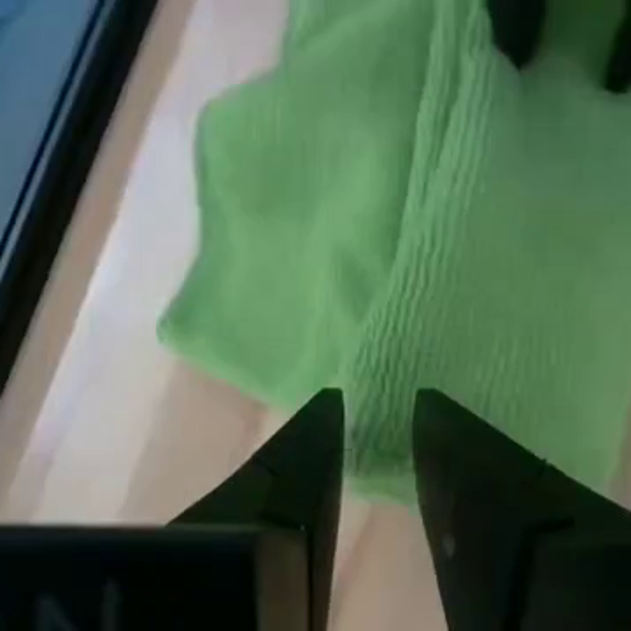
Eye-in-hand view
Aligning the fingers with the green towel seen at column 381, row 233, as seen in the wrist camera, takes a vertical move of 2cm up.
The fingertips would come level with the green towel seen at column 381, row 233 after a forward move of 7cm.
